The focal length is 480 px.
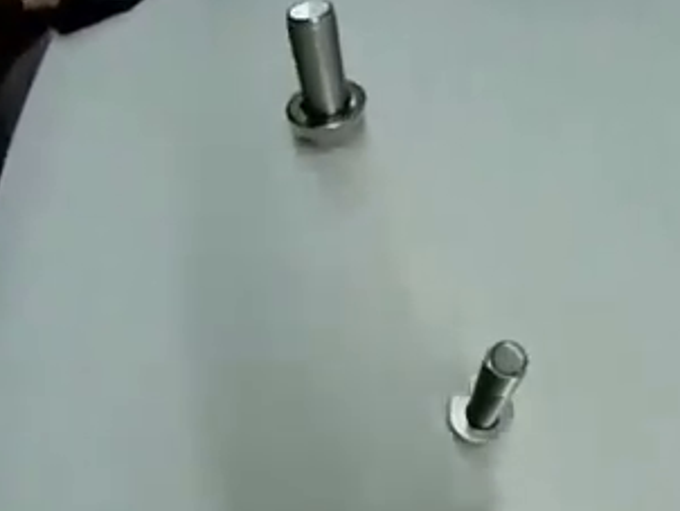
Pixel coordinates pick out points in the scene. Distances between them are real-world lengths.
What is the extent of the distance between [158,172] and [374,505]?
0.186 metres

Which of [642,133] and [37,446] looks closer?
[37,446]

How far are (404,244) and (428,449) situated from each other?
0.256 feet

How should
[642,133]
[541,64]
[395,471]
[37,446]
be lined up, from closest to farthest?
[395,471] → [37,446] → [642,133] → [541,64]

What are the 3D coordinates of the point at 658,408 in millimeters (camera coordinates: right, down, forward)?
(110, 49, 132)

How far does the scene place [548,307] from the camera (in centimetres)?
15.9

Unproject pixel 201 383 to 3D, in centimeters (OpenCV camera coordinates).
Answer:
(-5.2, 4.5, 16.5)

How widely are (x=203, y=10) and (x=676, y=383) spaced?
385 millimetres

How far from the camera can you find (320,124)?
0.205m

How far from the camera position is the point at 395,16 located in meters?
0.277

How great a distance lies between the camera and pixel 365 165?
8.16 inches

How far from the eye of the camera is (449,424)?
0.143 m

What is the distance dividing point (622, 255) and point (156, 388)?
0.189m

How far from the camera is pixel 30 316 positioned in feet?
0.654

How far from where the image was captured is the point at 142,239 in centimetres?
20.7

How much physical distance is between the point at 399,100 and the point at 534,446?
0.564 feet

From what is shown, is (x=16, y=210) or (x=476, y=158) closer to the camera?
(x=476, y=158)

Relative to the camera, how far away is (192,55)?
0.952 ft

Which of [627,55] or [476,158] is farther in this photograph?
[627,55]

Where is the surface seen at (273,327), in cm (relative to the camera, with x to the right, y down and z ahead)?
(-2.4, 2.6, 17.2)

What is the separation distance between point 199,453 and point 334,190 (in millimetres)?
117

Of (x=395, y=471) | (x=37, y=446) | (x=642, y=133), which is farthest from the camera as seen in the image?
(x=642, y=133)

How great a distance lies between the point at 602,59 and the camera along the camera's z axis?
0.777 feet
